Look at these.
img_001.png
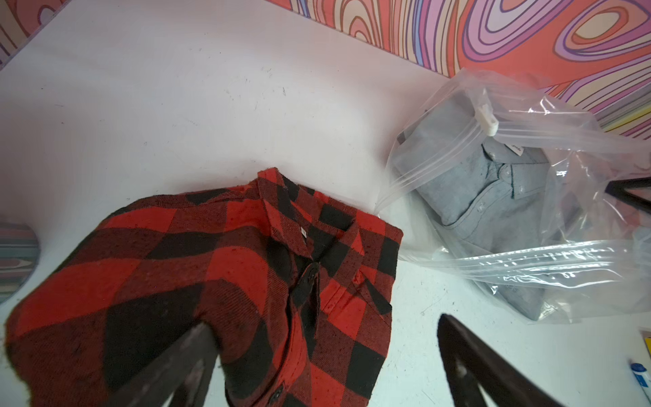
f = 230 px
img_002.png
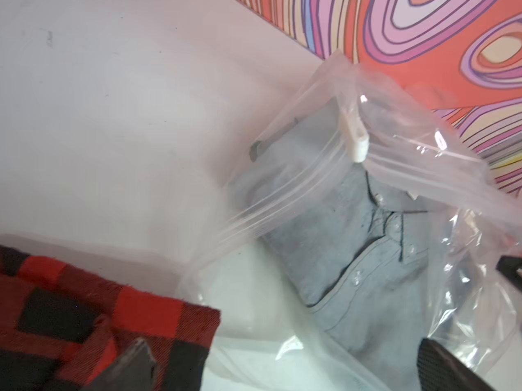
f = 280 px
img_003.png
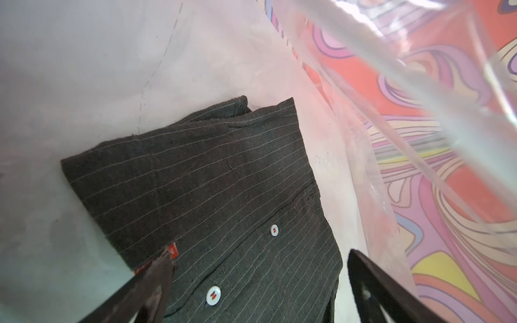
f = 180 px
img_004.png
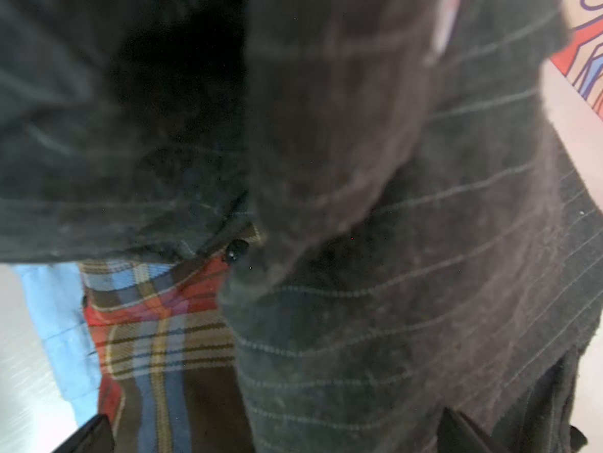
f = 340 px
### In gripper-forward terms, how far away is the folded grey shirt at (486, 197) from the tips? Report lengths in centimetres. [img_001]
22.7

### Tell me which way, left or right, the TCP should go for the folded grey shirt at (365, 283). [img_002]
right

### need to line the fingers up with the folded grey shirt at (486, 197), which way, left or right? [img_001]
right

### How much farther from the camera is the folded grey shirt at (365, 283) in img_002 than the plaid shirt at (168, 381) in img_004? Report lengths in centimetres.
11.3

